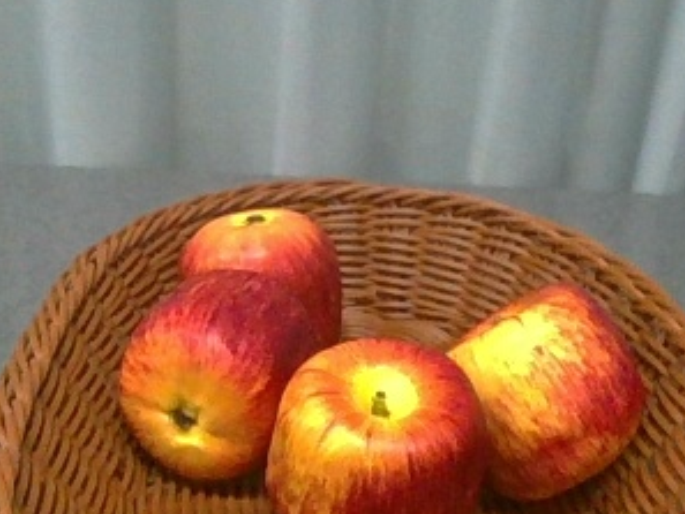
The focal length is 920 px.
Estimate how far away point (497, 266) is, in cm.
42.4
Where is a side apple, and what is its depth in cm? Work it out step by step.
Position in the image: (213, 353)
Endpoints: (164, 466), (257, 273)
Span in the image = sqrt((257 - 164)**2 + (466 - 273)**2) = 214 px
Physical span ~ 7.5 cm
Depth = focal length * physical span / span in the image = 920 * 7.5 / 214 = 32.2 cm
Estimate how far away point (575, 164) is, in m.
0.68
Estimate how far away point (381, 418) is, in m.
0.27
